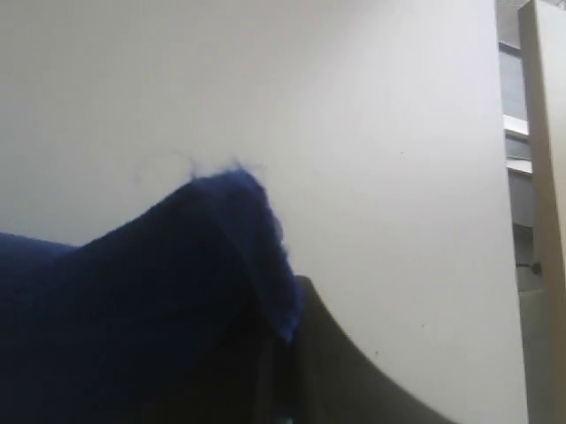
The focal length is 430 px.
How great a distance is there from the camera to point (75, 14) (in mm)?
296

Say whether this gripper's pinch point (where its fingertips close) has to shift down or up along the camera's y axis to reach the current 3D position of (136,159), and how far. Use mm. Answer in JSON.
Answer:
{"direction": "up", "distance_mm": 53}

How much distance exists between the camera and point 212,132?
30.5cm

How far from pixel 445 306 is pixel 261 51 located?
24.1cm

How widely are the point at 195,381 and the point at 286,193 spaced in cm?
24.3

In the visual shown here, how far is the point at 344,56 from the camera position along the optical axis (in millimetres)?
371

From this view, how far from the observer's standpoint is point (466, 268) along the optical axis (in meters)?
0.348

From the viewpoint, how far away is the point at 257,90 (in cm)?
32.9

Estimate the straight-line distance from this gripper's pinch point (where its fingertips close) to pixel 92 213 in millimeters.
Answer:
180

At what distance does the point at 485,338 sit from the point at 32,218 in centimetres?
32.2

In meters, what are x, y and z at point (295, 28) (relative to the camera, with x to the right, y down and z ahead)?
(0.012, -0.135, 0.361)

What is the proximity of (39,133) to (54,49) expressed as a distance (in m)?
0.060

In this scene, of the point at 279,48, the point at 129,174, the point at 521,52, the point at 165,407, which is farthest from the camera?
the point at 521,52

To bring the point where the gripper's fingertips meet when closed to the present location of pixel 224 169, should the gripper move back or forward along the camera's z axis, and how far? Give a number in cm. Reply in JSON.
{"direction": "forward", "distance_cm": 18.0}

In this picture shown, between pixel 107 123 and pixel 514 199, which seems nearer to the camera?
pixel 107 123

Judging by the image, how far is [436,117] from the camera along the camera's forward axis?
38.8cm

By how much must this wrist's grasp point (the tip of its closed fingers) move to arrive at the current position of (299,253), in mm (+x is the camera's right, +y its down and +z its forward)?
(13, 10, 180)

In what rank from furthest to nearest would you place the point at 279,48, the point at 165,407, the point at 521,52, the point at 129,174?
the point at 521,52 → the point at 279,48 → the point at 129,174 → the point at 165,407

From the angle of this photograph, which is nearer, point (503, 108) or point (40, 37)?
point (40, 37)

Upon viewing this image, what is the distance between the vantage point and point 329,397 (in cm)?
6.5

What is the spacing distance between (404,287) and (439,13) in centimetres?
27.7

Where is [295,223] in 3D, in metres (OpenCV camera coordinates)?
(0.010, 0.022, 0.306)

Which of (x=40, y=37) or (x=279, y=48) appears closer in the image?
(x=40, y=37)

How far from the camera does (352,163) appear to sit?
1.115ft

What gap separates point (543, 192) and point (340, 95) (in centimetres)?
24.6

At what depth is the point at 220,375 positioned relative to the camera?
7.1 centimetres

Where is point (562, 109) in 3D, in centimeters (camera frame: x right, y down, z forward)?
(29.6, -8.8, 46.5)
